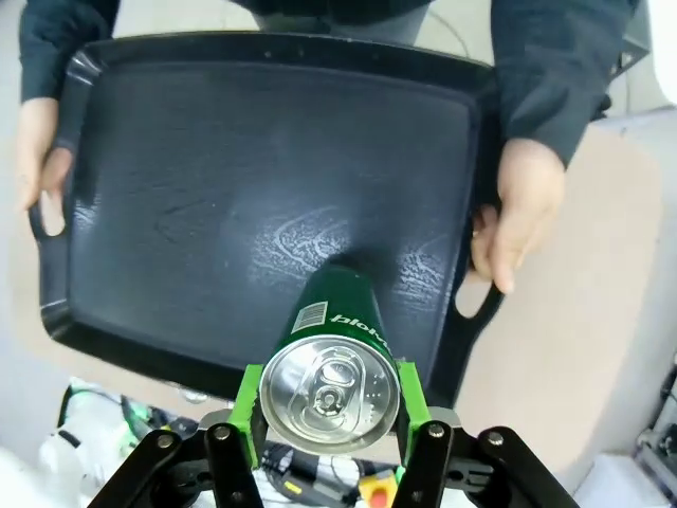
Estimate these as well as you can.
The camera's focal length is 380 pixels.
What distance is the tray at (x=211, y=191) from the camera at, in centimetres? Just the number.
30
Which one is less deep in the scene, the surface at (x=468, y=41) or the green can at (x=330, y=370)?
green can at (x=330, y=370)
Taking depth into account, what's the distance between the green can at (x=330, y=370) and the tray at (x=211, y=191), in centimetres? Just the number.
23
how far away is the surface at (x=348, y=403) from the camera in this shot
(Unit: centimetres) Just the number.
12
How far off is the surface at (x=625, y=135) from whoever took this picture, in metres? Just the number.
1.28
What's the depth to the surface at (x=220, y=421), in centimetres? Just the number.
11
